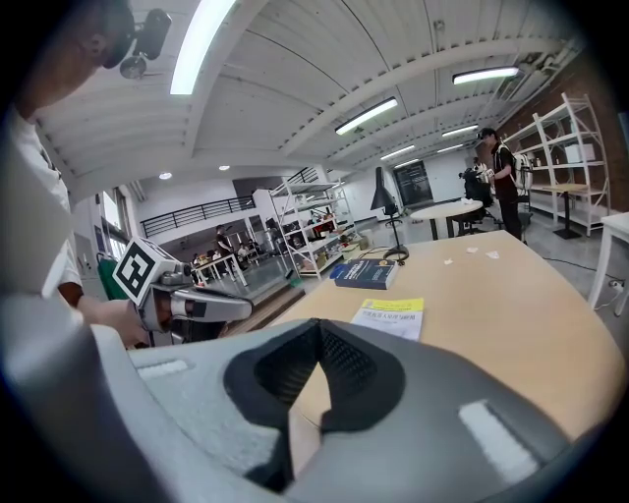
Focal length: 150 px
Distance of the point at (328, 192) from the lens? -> 13.6 ft
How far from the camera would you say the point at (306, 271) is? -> 9.6 ft
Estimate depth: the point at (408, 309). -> 1.1 ft
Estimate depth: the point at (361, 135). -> 10.6 ft
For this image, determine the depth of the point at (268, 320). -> 6.1 ft
